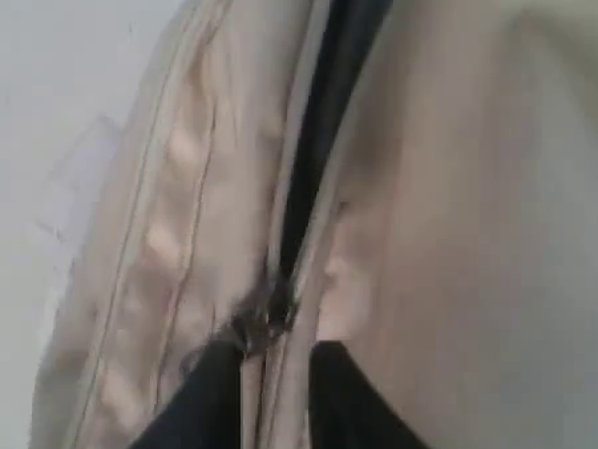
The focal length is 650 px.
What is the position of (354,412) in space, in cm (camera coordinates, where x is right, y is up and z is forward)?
(0.7, -2.6, 9.1)

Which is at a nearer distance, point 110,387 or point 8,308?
point 110,387

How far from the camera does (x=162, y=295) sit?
0.591 feet

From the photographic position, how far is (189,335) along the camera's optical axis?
0.180 metres

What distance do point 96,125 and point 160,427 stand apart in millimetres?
266

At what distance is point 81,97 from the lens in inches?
13.43

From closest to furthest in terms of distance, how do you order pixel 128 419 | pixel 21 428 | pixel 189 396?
pixel 189 396 < pixel 128 419 < pixel 21 428

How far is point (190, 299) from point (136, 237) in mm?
23

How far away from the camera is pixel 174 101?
0.615ft

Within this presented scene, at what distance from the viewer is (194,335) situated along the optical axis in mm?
180

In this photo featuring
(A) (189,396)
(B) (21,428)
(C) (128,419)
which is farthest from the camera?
(B) (21,428)

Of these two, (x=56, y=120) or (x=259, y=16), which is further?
(x=56, y=120)

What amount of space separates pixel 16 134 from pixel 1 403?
0.137 m

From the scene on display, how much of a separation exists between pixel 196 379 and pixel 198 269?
0.279 ft

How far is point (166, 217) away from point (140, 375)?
44 millimetres

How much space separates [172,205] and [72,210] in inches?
5.88

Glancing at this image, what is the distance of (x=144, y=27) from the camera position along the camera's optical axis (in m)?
0.351

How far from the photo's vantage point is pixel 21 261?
12.72 inches

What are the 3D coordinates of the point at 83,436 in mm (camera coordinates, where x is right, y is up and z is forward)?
(-57, -56, 172)

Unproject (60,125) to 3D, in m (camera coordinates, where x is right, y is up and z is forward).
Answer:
(-0.125, 0.052, 0.338)

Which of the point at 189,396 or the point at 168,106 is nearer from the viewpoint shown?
the point at 189,396

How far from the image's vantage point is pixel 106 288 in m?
0.182

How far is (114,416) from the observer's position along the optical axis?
0.566ft
